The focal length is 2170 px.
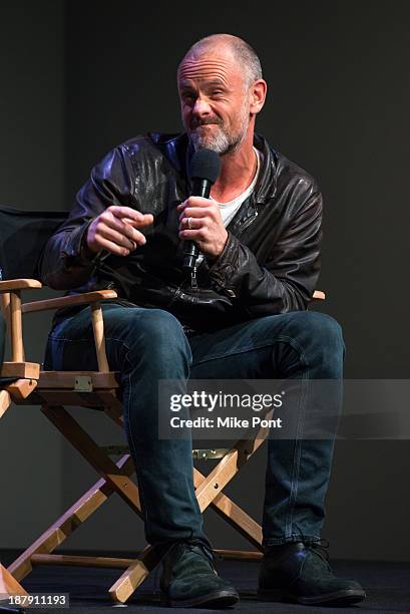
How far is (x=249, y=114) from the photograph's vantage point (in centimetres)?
604

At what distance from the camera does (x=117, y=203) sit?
5742 millimetres

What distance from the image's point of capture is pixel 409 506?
839 centimetres

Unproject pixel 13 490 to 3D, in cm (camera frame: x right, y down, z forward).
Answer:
(-81, 77, 911)

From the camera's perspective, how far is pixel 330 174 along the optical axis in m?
8.64

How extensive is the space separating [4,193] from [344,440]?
69.0 inches

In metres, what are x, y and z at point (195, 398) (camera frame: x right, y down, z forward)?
(-0.02, 0.23, 5.45)

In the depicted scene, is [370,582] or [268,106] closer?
[370,582]

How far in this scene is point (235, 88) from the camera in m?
5.85

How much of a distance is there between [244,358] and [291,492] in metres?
0.57

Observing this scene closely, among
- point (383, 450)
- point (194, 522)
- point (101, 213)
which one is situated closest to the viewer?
point (194, 522)

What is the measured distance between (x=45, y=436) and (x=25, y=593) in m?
4.81

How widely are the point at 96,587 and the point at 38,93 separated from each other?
3992 millimetres

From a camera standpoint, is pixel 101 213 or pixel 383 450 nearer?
pixel 101 213

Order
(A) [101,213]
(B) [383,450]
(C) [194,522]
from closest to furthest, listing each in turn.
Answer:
(C) [194,522] < (A) [101,213] < (B) [383,450]

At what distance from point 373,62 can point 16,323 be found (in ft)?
12.9

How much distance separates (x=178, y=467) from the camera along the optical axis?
4.62m

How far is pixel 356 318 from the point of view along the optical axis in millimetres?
8500

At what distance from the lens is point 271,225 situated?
19.7 feet

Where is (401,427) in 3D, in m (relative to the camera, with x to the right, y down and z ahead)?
(0.75, 0.46, 8.30)

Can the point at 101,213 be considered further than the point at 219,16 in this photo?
No

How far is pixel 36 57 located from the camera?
367 inches

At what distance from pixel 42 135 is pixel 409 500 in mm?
2312
